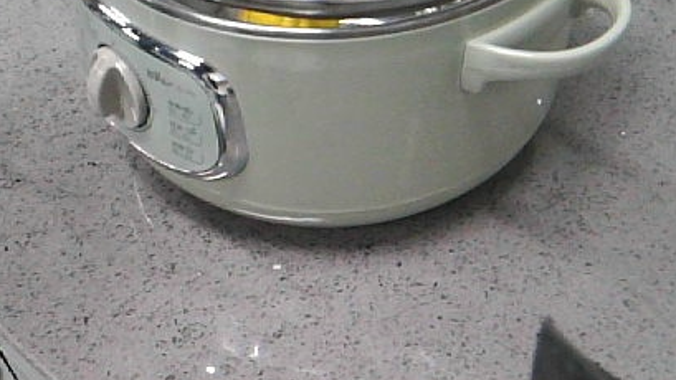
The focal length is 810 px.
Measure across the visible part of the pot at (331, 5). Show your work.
Physical span ≈ 23.1 cm
Edge pixels: (81, 21), (627, 21)
Span in the image = 627 − 81 = 546 px
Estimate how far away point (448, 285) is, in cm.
39.0
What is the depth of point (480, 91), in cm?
33.9
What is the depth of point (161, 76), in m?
0.344
